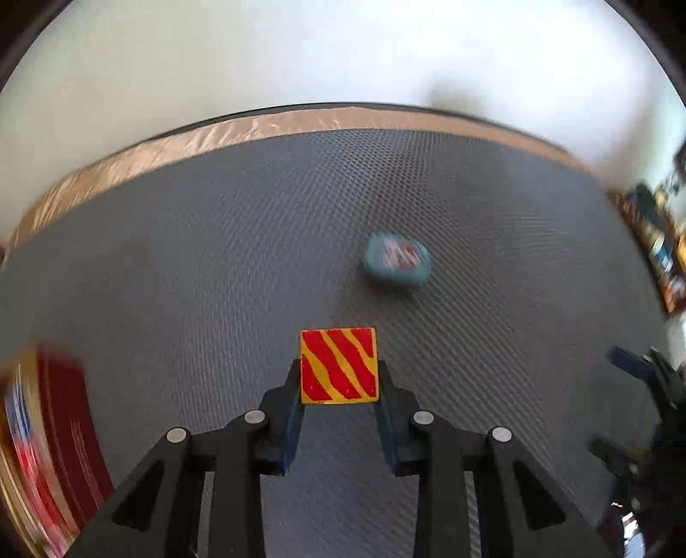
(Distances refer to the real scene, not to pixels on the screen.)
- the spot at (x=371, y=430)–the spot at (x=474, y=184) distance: 23.1 cm
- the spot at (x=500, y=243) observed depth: 18.6 cm
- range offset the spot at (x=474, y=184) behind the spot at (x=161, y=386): 9.3 cm
